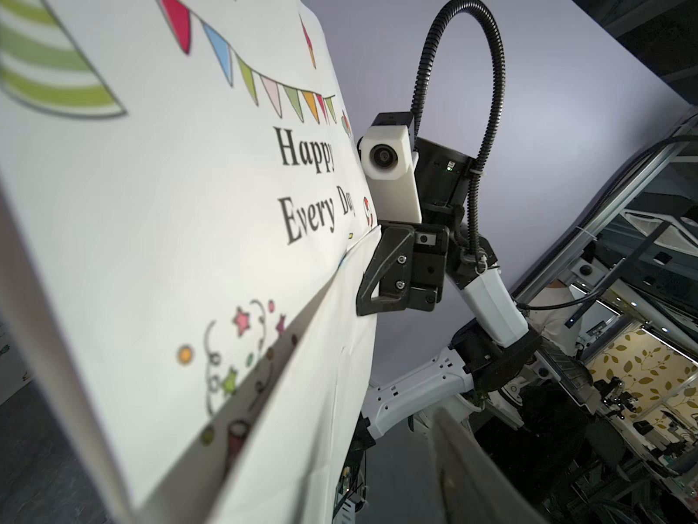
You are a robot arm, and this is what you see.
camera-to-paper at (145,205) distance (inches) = 2
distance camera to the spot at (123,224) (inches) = 2
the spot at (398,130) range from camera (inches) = 7
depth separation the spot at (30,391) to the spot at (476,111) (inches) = 10
